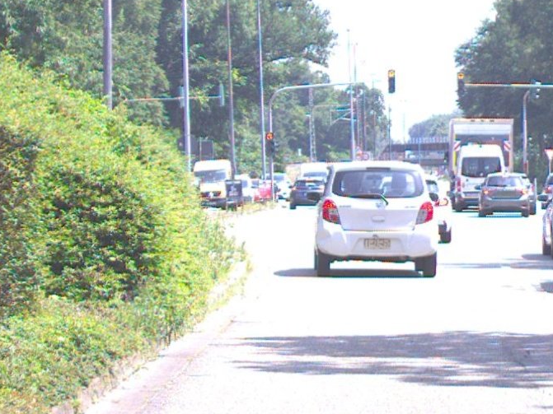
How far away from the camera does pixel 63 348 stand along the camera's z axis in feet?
56.7

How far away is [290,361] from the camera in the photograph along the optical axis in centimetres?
2086

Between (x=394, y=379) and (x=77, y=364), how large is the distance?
3.20m

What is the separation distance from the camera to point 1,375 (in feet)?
52.6

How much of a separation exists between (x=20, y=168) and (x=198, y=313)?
3374 millimetres

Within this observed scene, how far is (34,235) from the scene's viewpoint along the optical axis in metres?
18.7

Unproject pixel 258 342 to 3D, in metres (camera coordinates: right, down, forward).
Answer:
(-0.15, 1.09, 22.82)

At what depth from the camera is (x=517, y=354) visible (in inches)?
854

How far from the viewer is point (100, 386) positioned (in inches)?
654

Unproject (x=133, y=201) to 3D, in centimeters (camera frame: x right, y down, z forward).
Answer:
(-118, -5, 2338)

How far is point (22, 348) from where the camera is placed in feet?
56.0

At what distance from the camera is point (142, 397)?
1772 cm

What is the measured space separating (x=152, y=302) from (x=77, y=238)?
0.81 m

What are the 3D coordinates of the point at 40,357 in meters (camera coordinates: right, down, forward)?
(-1.38, 0.88, 16.66)

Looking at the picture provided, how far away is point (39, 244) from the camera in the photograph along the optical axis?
60.6 feet

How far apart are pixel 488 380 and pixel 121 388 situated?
2835 mm

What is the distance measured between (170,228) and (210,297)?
4.45ft
